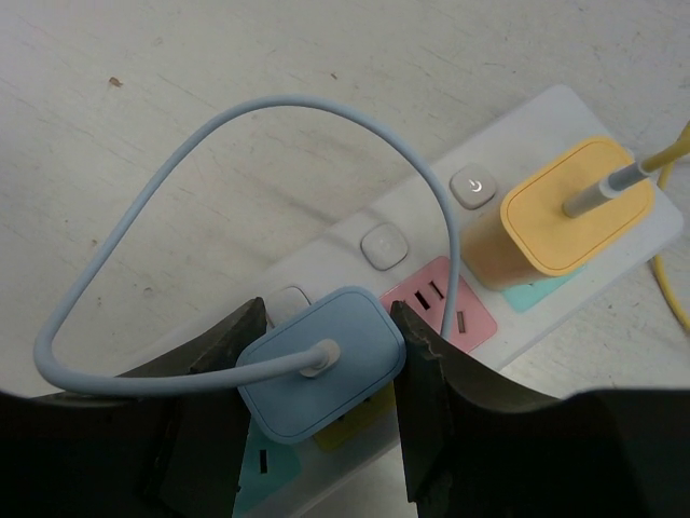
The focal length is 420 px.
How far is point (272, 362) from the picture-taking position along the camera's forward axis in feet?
0.312

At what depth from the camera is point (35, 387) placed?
0.563ft

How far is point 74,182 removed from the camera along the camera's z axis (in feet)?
0.613

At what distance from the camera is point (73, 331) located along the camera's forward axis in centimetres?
17.6

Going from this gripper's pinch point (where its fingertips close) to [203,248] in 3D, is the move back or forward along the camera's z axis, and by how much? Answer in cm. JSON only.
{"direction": "forward", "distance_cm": 3.3}

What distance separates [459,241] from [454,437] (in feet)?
0.329

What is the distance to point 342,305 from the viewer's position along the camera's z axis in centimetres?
11.2

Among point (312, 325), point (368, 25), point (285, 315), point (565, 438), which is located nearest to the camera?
point (565, 438)

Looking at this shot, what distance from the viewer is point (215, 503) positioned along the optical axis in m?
0.093

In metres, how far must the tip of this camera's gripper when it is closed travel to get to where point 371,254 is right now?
0.026

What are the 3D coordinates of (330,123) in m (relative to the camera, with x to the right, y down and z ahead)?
(-0.007, -0.065, 0.193)

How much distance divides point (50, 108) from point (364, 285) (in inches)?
6.66

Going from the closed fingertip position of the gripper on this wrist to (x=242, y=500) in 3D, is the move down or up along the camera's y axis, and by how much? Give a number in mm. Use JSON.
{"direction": "down", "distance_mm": 60}

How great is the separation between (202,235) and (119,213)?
0.127 ft

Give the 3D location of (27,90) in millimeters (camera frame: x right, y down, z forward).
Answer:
(-148, -82, 194)

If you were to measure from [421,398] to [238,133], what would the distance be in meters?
0.149

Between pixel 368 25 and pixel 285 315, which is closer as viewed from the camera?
pixel 285 315

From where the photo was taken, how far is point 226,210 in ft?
0.608

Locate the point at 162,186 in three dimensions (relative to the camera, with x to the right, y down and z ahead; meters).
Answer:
(-0.082, -0.035, 0.187)

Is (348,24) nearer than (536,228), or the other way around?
(536,228)

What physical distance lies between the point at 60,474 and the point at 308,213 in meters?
0.147

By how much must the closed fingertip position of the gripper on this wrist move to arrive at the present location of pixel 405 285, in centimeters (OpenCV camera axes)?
(2.8, -0.9, 0.3)

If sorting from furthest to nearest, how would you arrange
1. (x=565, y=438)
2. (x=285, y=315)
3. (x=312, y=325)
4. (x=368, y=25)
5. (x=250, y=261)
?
(x=368, y=25) > (x=250, y=261) > (x=285, y=315) > (x=312, y=325) > (x=565, y=438)

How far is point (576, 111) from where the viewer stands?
170 millimetres

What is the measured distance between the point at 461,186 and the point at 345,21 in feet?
0.354

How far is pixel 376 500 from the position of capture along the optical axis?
166 mm

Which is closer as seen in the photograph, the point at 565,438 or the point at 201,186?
the point at 565,438
